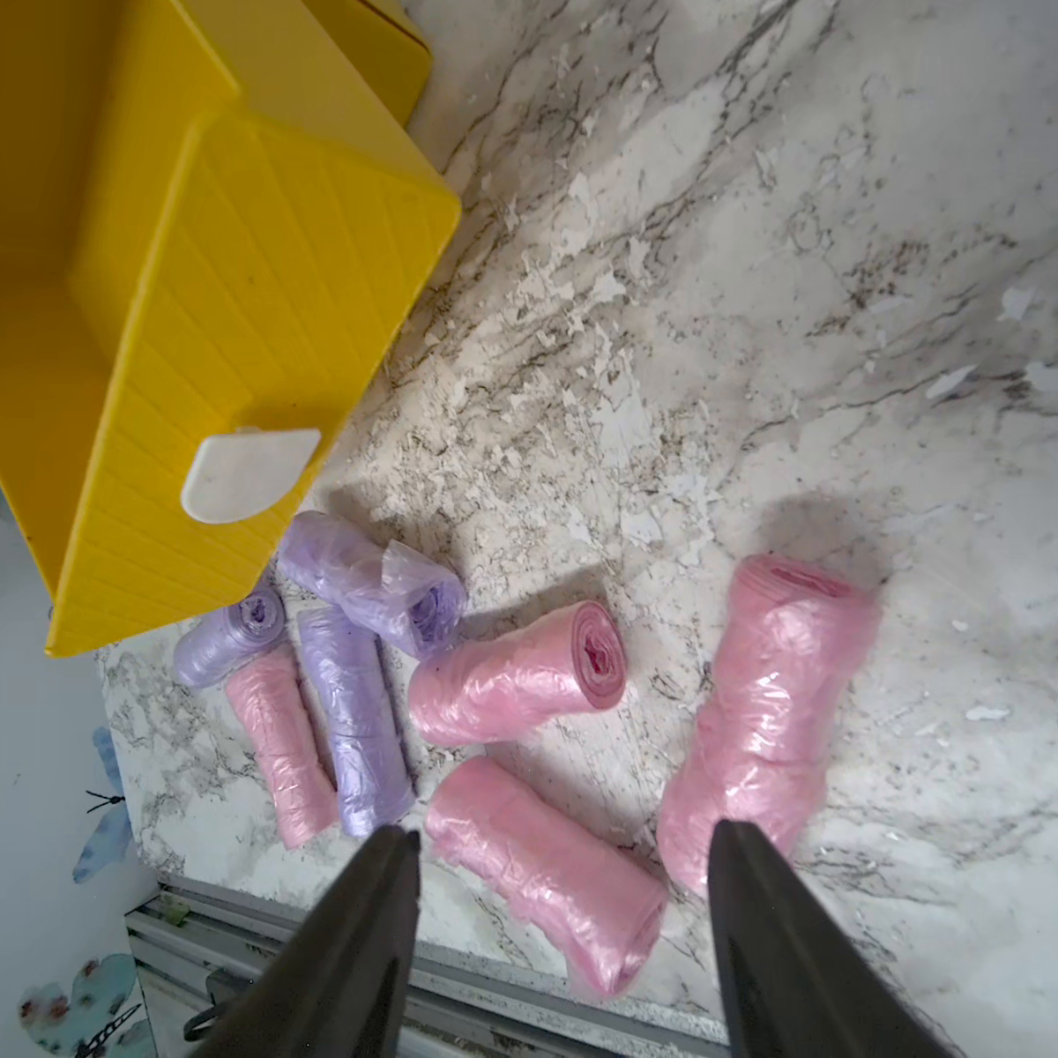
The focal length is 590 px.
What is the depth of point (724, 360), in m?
0.195
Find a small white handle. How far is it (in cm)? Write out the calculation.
Pixel: (246, 468)
Edges: (187, 475), (300, 477)
Size in pixels = sqrt((300 - 187)^2 + (477 - 475)^2) = 113 px
True size ≈ 3.3 cm
Depth = focal length * true size / size in pixels = 590 * 3.3 / 113 = 17.2 cm
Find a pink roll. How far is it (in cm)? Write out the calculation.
Pixel: (569, 887)
Edges: (435, 795), (649, 952)
Size in pixels = sqrt((649 - 435)^2 + (952 - 795)^2) = 265 px
True size ≈ 9.9 cm
Depth = focal length * true size / size in pixels = 590 * 9.9 / 265 = 22.0 cm
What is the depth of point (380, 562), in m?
0.272
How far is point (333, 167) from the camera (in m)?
0.125
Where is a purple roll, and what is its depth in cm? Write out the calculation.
Pixel: (340, 648)
Edges: (327, 727), (392, 711)
Size in pixels = sqrt((392 - 327)^2 + (727 - 711)^2) = 67 px
True size ≈ 3.2 cm
Depth = focal length * true size / size in pixels = 590 * 3.2 / 67 = 28.2 cm
